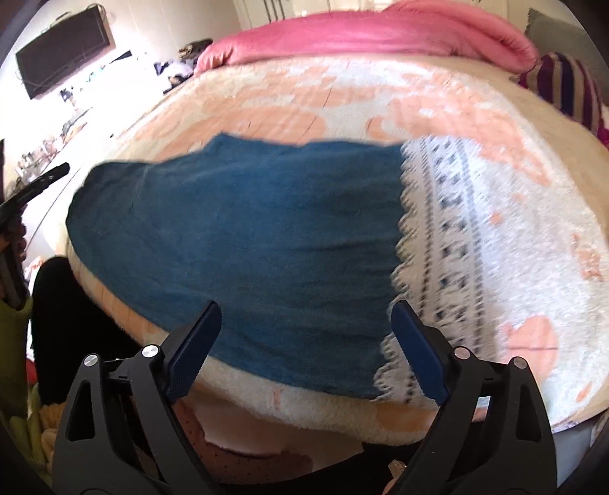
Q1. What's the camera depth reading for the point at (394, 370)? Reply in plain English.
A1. Roughly 10.2 centimetres.

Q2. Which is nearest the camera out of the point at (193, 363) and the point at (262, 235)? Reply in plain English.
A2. The point at (193, 363) is closer.

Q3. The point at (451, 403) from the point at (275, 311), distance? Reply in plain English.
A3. Best guess: 10.9 centimetres.

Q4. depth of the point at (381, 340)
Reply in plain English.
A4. Roughly 11.2 centimetres.

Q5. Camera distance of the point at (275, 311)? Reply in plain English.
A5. Estimated at 13.7 centimetres.

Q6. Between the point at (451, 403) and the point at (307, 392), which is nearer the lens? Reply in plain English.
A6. It looks like the point at (451, 403) is nearer.

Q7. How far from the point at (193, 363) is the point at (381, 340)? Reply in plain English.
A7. The distance is about 9.2 centimetres.

